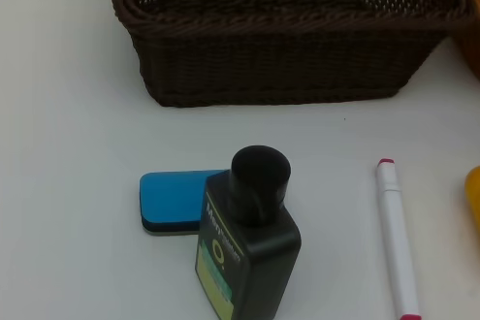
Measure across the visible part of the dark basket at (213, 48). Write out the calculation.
Actual size ≈ 24.6 cm
Edge pixels: (136, 48), (432, 48)
Size in pixels = 432 - 136 = 296 px
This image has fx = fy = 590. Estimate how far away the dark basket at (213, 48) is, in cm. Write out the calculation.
Depth = focal length * actual size / size in pixels = 590 * 24.6 / 296 = 49.0 cm
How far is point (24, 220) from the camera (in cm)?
44.6
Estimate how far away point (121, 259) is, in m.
0.431
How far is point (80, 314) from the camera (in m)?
0.404
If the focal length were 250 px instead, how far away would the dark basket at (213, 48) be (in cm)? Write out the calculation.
Depth = focal length * actual size / size in pixels = 250 * 24.6 / 296 = 20.8 cm
